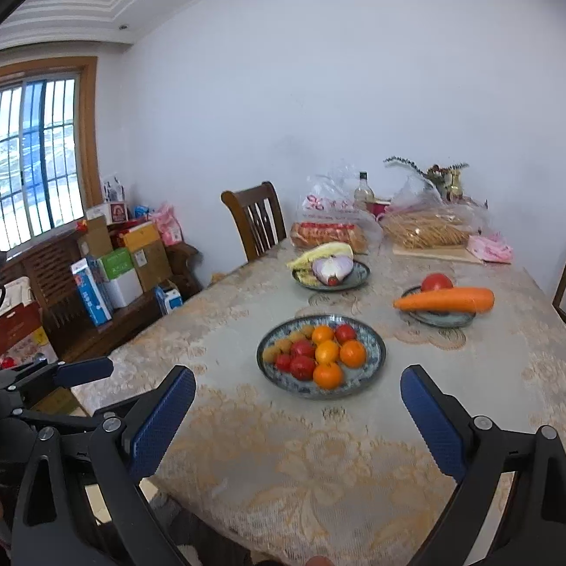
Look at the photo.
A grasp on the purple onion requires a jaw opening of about 0.083 metres.
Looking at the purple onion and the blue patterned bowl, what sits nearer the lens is the blue patterned bowl.
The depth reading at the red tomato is 0.439 metres.
